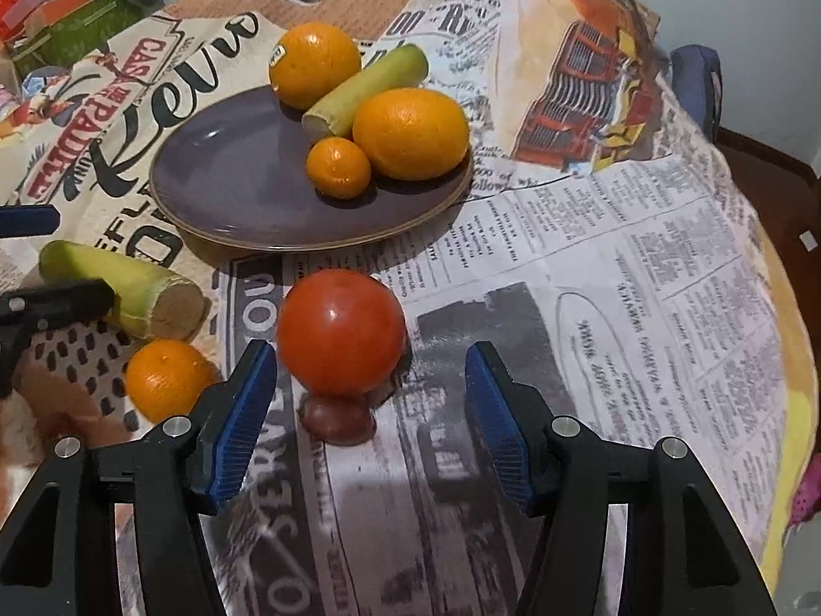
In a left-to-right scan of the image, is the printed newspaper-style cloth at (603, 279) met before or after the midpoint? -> After
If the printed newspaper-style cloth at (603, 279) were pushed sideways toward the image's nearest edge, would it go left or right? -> Right
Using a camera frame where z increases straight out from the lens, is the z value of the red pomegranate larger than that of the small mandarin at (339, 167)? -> No
